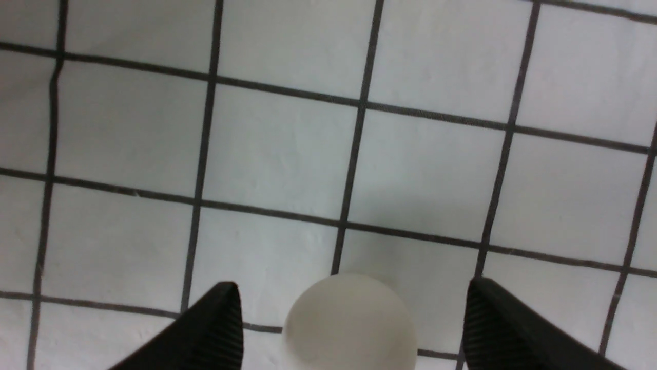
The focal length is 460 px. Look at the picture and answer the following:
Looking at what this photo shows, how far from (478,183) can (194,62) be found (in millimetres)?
104

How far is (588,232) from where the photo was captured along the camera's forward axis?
0.164 meters

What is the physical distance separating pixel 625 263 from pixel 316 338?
11.3cm

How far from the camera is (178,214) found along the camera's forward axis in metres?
0.160

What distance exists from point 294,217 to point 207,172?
0.109 ft

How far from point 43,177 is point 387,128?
117 millimetres

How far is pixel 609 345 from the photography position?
170 millimetres

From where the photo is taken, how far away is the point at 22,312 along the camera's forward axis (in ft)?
0.536

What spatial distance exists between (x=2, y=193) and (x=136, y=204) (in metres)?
0.045

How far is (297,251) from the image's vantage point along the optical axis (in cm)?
16.3

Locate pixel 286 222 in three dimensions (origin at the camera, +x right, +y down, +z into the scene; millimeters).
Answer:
(-18, 10, 162)

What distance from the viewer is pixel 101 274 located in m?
0.162

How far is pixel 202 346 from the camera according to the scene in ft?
0.290

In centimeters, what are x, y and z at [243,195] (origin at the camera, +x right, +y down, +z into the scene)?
(-3.3, 0.1, 16.0)

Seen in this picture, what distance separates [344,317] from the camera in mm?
166

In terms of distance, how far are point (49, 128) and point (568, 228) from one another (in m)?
0.180

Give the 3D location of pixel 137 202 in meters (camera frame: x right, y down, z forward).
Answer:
(-0.068, 0.003, 0.159)

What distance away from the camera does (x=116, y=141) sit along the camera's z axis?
156 mm
